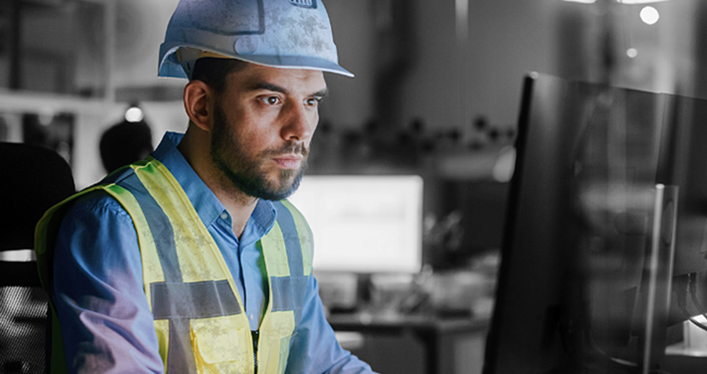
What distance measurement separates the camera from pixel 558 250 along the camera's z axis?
33.2 inches

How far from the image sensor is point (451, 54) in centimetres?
323

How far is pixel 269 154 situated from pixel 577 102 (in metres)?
0.43

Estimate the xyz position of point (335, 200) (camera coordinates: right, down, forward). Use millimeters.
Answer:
(-67, 53, 2816)

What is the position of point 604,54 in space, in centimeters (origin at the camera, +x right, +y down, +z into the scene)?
(105, -56, 312)

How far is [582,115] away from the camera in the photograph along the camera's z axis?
86cm

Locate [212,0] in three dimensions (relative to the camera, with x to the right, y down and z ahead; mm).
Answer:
(-194, -256, 1021)

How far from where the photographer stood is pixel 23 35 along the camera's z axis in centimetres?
273

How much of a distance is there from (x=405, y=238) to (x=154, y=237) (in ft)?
6.22

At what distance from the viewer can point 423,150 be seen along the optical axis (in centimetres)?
326

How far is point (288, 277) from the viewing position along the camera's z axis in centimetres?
114

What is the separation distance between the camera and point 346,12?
3178mm

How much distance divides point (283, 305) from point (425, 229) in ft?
6.28

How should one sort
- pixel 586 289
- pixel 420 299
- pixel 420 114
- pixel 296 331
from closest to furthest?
pixel 586 289 → pixel 296 331 → pixel 420 299 → pixel 420 114

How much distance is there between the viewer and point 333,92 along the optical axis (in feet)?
10.5

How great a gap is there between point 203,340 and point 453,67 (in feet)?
7.99

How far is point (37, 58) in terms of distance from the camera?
2.80 m

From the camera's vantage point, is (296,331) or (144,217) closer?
(144,217)

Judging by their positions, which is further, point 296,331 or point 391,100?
point 391,100

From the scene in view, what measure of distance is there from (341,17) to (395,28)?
256mm

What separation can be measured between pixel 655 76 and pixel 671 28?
0.69ft

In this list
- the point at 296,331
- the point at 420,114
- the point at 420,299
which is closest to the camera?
the point at 296,331
